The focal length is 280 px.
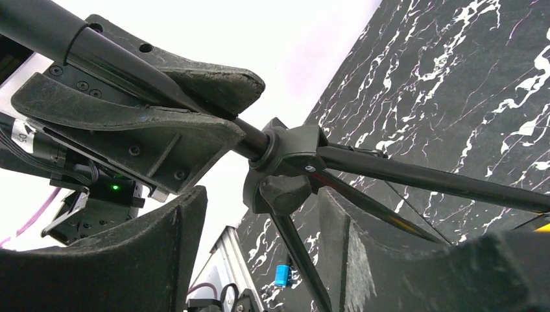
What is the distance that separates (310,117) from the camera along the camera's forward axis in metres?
0.68

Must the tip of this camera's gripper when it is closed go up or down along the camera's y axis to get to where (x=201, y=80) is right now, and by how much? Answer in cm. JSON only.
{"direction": "up", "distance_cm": 5.7}

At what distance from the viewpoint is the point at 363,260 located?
7.6 cm

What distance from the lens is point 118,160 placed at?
0.534ft

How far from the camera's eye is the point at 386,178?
0.544ft

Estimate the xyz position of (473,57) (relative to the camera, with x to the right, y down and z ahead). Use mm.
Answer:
(288, -147, 405)

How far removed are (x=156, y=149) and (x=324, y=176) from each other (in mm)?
109

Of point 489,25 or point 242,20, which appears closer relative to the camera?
point 489,25

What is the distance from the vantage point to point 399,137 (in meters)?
0.45

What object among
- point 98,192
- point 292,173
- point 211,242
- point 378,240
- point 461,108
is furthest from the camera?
point 211,242

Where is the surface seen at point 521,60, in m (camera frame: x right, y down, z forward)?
(0.311, -0.124, 0.351)

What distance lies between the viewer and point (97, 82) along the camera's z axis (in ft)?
0.52

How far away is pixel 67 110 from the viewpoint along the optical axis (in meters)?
0.14

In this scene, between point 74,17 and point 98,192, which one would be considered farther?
point 98,192

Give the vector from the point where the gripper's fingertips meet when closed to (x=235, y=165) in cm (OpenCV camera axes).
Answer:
(-9.0, -0.2, 54.4)

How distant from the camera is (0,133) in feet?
0.67

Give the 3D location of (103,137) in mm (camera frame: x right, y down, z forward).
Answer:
(-98, -12, 159)

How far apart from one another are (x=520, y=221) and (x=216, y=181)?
1.869ft

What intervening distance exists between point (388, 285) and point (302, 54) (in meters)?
0.66

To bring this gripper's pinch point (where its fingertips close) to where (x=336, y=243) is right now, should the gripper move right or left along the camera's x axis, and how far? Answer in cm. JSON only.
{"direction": "right", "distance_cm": 3.1}

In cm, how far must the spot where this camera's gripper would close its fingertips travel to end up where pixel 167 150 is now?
5.6

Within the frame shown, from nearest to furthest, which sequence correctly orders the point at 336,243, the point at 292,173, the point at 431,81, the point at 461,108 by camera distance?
the point at 336,243 → the point at 292,173 → the point at 461,108 → the point at 431,81

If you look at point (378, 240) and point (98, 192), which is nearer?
point (378, 240)

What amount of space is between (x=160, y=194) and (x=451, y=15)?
54.0 cm

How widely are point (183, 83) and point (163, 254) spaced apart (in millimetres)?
93

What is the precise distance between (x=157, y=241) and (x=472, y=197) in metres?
0.18

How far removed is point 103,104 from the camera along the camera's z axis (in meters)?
0.14
